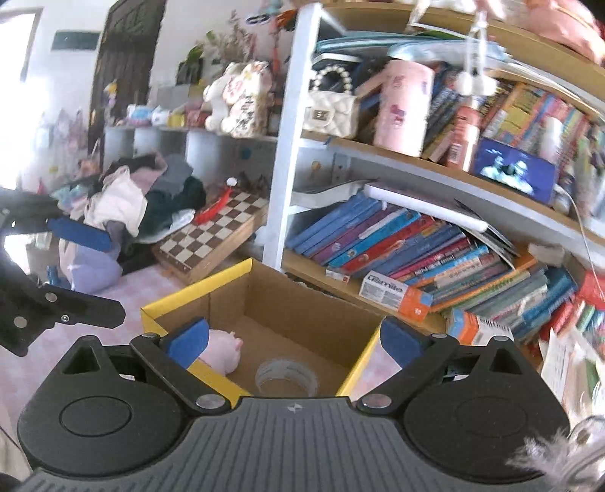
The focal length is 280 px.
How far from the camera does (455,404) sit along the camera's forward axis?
46 mm

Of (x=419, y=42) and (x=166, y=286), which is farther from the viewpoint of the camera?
(x=166, y=286)

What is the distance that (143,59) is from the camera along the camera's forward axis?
125.3 cm

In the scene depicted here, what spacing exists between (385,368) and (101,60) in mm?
2788

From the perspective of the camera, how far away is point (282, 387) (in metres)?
0.369

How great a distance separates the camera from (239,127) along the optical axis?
22.35 inches

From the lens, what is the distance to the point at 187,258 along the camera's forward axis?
0.561 meters

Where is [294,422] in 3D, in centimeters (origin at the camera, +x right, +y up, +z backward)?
(0.0, -3.3, -4.8)

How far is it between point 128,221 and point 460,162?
2.167 feet

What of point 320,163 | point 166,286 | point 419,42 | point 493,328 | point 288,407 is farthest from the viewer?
point 320,163

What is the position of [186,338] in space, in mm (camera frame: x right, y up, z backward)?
(-45, -37, -111)

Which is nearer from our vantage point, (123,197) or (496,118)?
(496,118)

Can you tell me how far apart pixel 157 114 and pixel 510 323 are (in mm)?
1232

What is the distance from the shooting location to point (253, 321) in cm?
50.4

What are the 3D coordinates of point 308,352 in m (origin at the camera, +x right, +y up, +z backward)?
(0.027, -0.167, -0.449)

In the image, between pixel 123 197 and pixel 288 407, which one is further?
pixel 123 197

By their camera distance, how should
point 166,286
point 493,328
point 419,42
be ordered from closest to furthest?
1. point 419,42
2. point 493,328
3. point 166,286

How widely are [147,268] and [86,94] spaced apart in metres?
2.294

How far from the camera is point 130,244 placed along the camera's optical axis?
564 millimetres

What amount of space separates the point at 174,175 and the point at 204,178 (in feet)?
0.691

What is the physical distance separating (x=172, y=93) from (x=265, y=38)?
56.1cm

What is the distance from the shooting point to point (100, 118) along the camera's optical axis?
171.0cm

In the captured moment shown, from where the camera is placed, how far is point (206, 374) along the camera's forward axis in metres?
0.248
